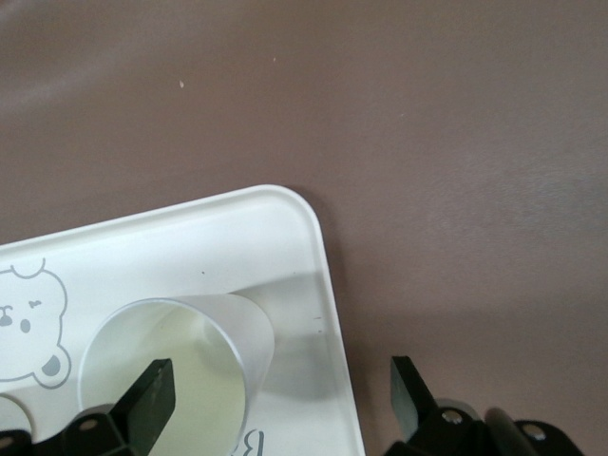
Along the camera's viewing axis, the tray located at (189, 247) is 23.8 centimeters out.
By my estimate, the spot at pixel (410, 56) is 22.0 centimeters from the camera.
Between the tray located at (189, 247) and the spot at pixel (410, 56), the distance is 18.1 centimeters.
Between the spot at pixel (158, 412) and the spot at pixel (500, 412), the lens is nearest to the spot at pixel (500, 412).
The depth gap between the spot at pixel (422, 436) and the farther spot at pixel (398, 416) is 4.0 centimeters.
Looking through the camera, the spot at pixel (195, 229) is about 23.7 centimeters away.
